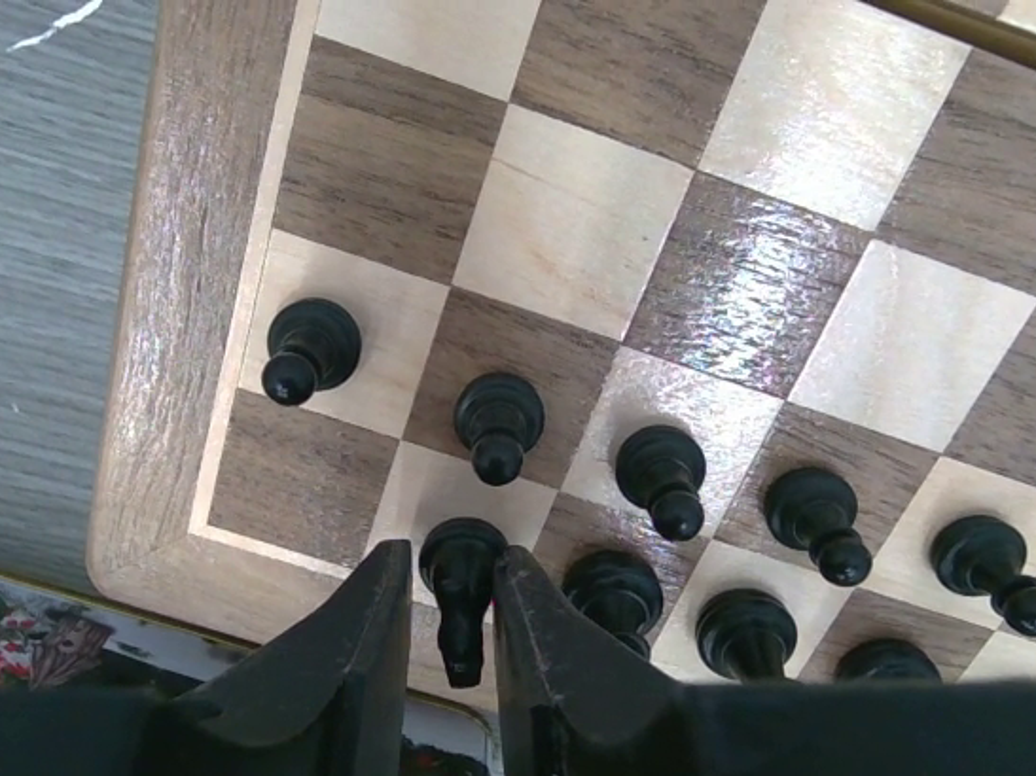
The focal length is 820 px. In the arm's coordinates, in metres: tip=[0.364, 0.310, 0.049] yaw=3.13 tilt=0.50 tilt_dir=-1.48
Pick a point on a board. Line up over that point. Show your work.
Board: at (811, 241)
Where the gripper would land: (446, 563)
Error right in the image ≈ 0.059 m
Error up in the image ≈ 0.057 m
Image right, in the arm's axes = (cos(yaw), sin(yaw)) = (cos(3.13), sin(3.13)) = (-1.000, 0.012)
Image up, in the arm's axes = (-sin(yaw), cos(yaw)) = (-0.012, -1.000)
Move = error right · image right + error up · image up = 0.059 · (-1.000, 0.012) + 0.057 · (-0.012, -1.000) = (-0.060, -0.056) m
Goal = tip + move = (0.364, 0.310) + (-0.060, -0.056) = (0.304, 0.254) m
Length of the move = √((-0.060)² + (-0.056)²) = 0.082 m
Lined up to begin with (within 0.02 m)? 0.082 ≥ 0.02, so no
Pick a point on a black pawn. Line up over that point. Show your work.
Black pawn: at (978, 547)
Where the gripper would land: (446, 563)
Error right in the image ≈ 0.095 m
Error up in the image ≈ 0.004 m
Image right, in the arm's axes = (cos(yaw), sin(yaw)) = (cos(3.13), sin(3.13)) = (-1.000, 0.012)
Image up, in the arm's axes = (-sin(yaw), cos(yaw)) = (-0.012, -1.000)
Move = error right · image right + error up · image up = 0.095 · (-1.000, 0.012) + 0.004 · (-0.012, -1.000) = (-0.095, -0.003) m
Goal = tip + move = (0.364, 0.310) + (-0.095, -0.003) = (0.269, 0.307) m
Length of the move = √((-0.095)² + (-0.003)²) = 0.095 m
Lined up to begin with (within 0.02 m)? 0.095 ≥ 0.02, so no
